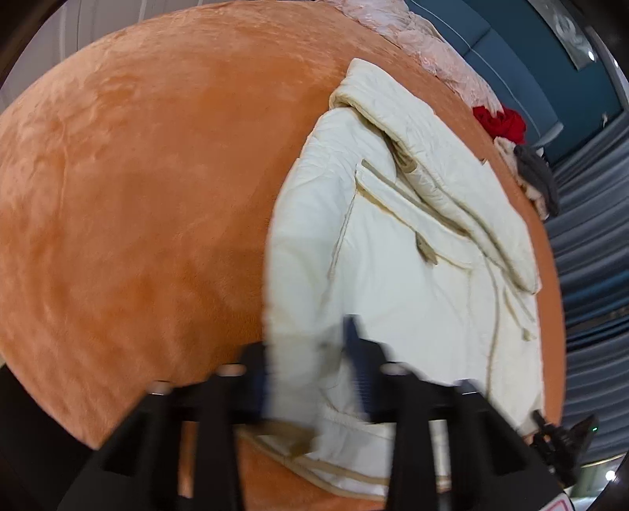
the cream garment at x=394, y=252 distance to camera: 17.2 centimetres.
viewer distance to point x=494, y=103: 86.8 centimetres.
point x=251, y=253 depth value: 13.8 centimetres.
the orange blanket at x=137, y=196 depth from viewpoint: 11.1 centimetres.
